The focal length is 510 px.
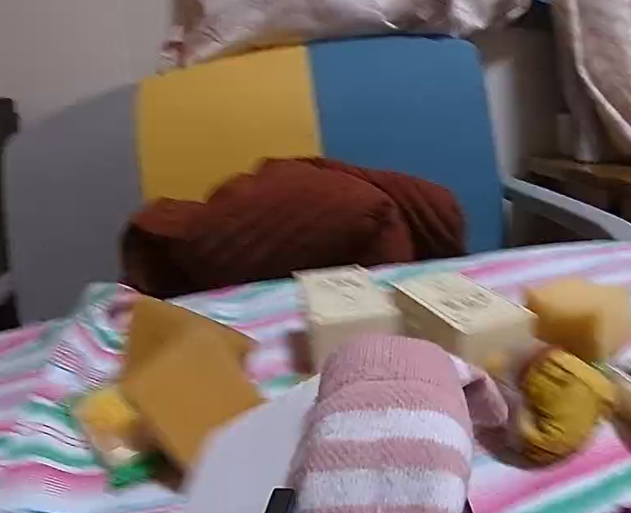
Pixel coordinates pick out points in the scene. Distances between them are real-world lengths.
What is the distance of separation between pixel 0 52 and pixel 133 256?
939mm

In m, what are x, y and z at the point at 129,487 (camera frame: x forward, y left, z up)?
(0.234, 0.100, -0.114)

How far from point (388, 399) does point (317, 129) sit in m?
0.968

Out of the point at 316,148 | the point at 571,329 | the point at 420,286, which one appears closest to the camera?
the point at 571,329

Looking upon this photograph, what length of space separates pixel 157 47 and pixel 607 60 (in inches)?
43.59

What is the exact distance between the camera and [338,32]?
106.8 cm

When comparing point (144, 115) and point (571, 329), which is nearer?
point (571, 329)

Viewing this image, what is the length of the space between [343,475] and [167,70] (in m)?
1.295

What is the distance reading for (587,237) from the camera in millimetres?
728

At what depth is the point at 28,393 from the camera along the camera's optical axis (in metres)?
0.365

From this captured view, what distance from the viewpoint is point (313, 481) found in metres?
0.095

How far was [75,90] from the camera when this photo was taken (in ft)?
4.021

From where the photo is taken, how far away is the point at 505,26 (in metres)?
1.223

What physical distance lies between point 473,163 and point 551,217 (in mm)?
241

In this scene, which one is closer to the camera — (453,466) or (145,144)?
(453,466)

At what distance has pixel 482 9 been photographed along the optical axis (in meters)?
1.074

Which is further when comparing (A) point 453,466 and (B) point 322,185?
(B) point 322,185

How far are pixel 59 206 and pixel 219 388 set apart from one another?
980 millimetres

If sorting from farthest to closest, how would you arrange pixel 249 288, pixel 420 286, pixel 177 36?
pixel 177 36, pixel 249 288, pixel 420 286

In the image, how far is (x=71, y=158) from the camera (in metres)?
1.046

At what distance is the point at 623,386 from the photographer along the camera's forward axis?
0.759 feet

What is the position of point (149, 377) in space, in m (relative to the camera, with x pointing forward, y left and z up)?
(0.231, 0.080, -0.055)

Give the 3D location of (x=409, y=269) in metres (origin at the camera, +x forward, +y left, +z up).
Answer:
(0.511, -0.094, -0.012)
